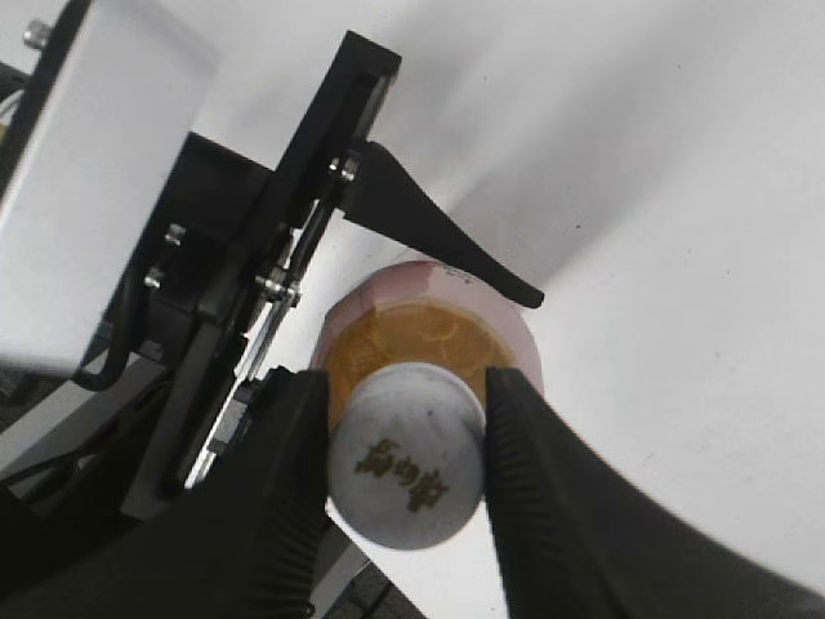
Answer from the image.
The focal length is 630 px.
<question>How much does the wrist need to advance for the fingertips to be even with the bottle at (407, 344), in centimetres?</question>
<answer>2.7 cm</answer>
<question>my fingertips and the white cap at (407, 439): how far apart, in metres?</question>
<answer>0.014 m</answer>
